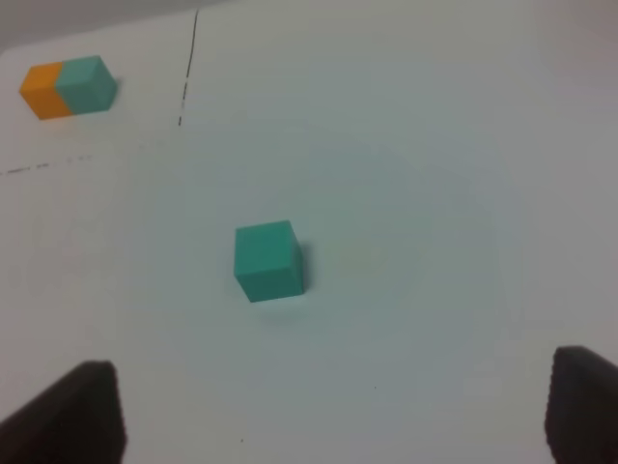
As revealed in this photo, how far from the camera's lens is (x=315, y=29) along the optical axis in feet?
2.06

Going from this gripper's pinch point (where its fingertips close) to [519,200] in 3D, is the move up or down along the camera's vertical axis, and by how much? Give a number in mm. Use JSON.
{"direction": "up", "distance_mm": 57}

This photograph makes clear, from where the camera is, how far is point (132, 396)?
39.7cm

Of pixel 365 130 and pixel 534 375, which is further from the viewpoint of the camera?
pixel 365 130

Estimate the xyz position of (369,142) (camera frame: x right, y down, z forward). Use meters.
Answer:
(0.054, -0.081, 0.505)

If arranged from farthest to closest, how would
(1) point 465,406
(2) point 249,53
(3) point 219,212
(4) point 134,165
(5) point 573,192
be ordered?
(2) point 249,53, (4) point 134,165, (3) point 219,212, (5) point 573,192, (1) point 465,406

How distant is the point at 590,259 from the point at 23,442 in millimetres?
385

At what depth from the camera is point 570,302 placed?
0.38m

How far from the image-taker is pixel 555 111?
0.48 meters

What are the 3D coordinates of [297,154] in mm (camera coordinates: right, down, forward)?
(-8, -72, 514)

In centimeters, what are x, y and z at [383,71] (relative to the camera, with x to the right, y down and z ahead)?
(7.4, -15.9, 56.3)

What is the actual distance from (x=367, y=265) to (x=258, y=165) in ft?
0.49

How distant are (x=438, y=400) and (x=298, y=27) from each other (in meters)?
0.44

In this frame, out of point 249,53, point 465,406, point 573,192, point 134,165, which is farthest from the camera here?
point 249,53

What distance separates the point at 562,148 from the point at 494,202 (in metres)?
0.07

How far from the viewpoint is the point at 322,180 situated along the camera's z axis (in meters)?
0.49

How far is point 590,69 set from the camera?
0.51m

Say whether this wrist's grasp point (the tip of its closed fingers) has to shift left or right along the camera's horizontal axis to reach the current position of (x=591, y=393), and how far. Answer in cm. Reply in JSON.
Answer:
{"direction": "right", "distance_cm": 4.5}

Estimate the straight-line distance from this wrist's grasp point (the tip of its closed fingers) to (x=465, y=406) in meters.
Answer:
0.26

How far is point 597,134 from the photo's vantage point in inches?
18.13

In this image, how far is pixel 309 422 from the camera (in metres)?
0.36

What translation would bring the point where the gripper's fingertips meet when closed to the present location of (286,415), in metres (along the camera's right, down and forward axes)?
(-0.018, 0.082, 0.248)

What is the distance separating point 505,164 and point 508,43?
6.23 inches

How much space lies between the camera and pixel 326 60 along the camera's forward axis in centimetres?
59.1

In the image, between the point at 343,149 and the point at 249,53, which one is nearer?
the point at 343,149

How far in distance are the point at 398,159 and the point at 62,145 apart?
338 millimetres
